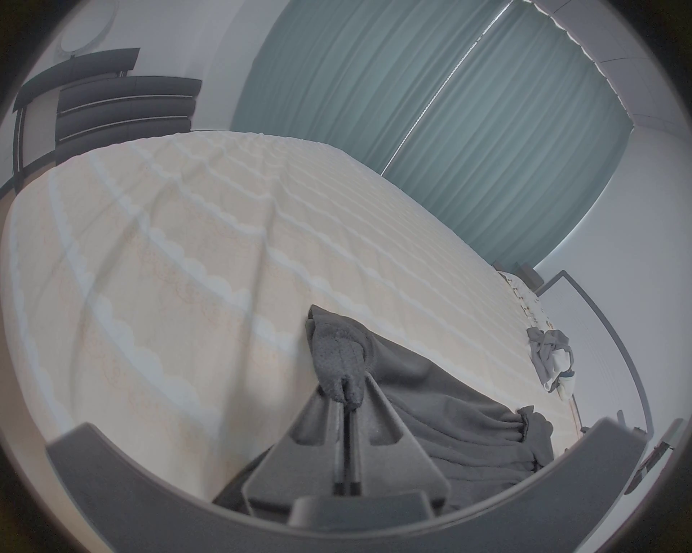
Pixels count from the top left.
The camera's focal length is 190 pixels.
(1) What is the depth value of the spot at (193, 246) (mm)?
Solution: It's 137 millimeters away.
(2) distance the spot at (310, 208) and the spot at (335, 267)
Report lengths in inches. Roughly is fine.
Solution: About 5 inches.
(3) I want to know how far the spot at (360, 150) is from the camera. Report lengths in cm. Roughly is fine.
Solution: It's about 134 centimeters away.
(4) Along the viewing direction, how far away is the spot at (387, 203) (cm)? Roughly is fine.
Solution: Roughly 61 centimeters from the viewpoint.
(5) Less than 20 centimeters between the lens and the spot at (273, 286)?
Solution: Yep.
